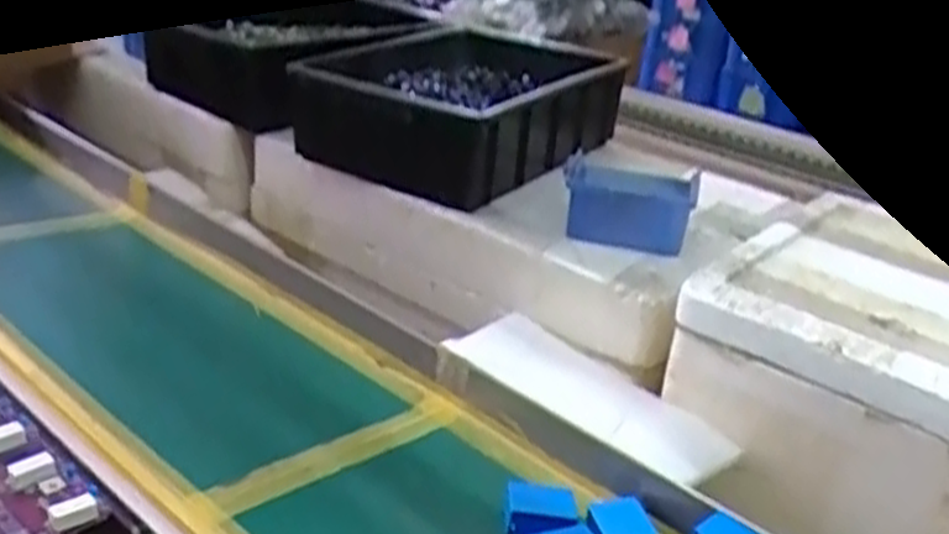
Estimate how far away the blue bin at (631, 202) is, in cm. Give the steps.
Endpoints: (563, 173), (698, 196)
Actual size ~ 10.6 cm
Size in the image = sqrt((698 - 563)**2 + (196 - 173)**2) = 137 px
Focal length ~ 960 px
Depth = focal length * actual size / size in the image = 960 * 10.6 / 137 = 74.3 cm
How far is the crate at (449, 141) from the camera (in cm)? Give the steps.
Endpoints: (286, 70), (615, 128)
Actual size ~ 29.9 cm
Size in the image = sqrt((615 - 286)**2 + (128 - 70)**2) = 334 px
Depth = focal length * actual size / size in the image = 960 * 29.9 / 334 = 85.9 cm
